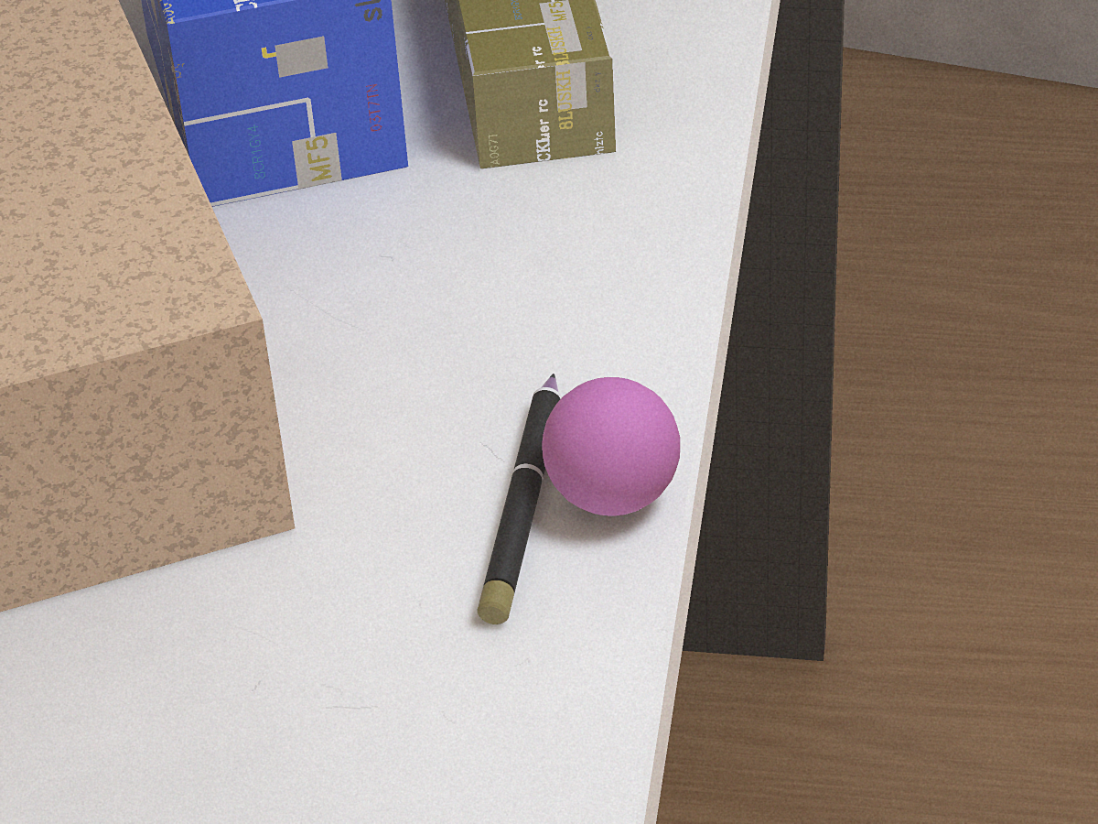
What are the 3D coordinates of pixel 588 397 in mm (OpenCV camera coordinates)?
(11, -4, 753)

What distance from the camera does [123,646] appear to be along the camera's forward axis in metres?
0.743

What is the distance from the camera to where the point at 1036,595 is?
5.581 ft

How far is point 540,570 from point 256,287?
0.532 feet

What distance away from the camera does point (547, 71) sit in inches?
34.65

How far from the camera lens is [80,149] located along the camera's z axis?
2.572ft

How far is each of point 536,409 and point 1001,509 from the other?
3.326 ft

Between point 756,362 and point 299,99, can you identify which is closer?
point 299,99

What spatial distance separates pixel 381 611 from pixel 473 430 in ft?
0.257

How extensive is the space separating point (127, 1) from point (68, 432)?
0.314 metres

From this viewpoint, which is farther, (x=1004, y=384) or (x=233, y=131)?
(x=1004, y=384)

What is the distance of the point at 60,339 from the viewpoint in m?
0.719

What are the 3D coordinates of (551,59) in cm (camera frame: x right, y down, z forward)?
(0.1, -11.6, 88.0)

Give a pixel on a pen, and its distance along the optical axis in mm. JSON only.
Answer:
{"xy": [518, 510], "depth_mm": 764}

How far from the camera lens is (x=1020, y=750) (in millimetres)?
1605

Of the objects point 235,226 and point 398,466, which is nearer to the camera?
point 398,466

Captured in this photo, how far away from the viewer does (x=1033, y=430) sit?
1.817 metres

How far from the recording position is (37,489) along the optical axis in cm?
73.2
